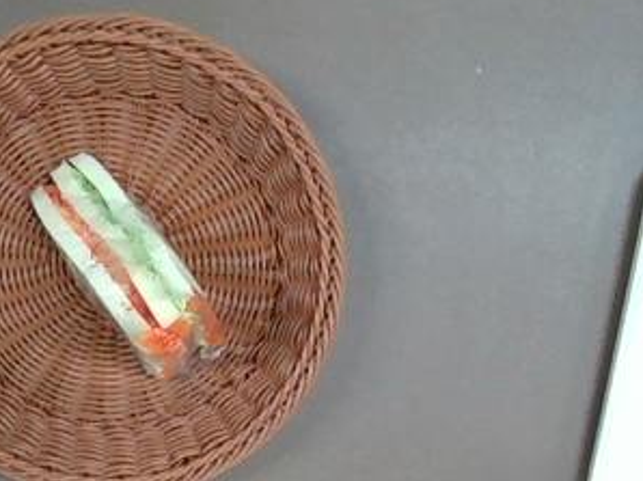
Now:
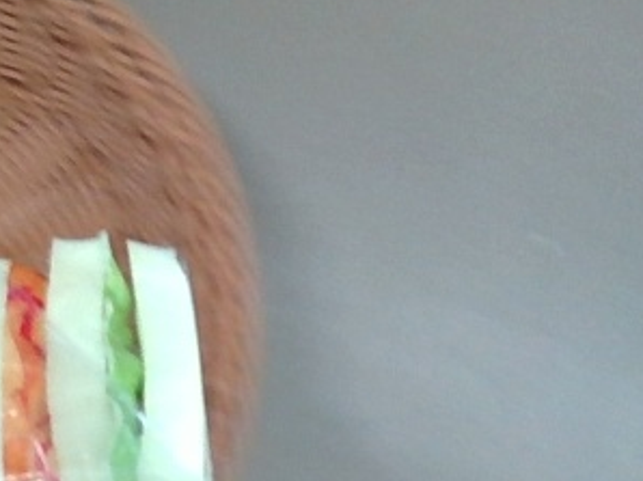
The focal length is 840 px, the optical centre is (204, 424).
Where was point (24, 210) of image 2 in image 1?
[176, 167]
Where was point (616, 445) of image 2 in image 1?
[563, 176]
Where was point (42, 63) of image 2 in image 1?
[163, 81]
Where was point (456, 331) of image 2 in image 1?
[444, 144]
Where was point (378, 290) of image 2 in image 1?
[390, 137]
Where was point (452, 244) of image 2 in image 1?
[425, 93]
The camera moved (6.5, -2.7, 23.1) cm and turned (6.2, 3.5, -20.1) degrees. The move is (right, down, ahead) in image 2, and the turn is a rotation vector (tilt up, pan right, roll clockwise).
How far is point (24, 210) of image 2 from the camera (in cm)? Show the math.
Same point in image 1: (176, 167)
Lens distortion: small
Corrected for the turn = (176, 167) rotated by (-6.2, -3.5, 20.1) degrees = (199, 259)
Disparity in x = 199 - 24 = 175 px
Pixels from centre = 199 - 204 = -5 px
Depth = (focal length × move right - pixels from centre × move ahead) / disparity = (840 × 6.5 - (-5) × 23.1) / 175 = (5460 - (-115.5)) / 175 = 5575.5 / 175 = 31.9 cm
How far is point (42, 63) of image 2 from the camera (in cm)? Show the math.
Same point in image 1: (163, 81)
Lens distortion: small
Corrected for the turn = (163, 81) rotated by (-6.2, -3.5, 20.1) degrees = (216, 179)
Disparity in x = 216 - 42 = 174 px
Pixels from centre = 216 - 204 = 12 px
Depth = (focal length × move right - pixels from centre × move ahead) / disparity = (840 × 6.5 - 12 × 23.1) / 174 = (5460 - 277.2) / 174 = 5182.8 / 174 = 29.8 cm
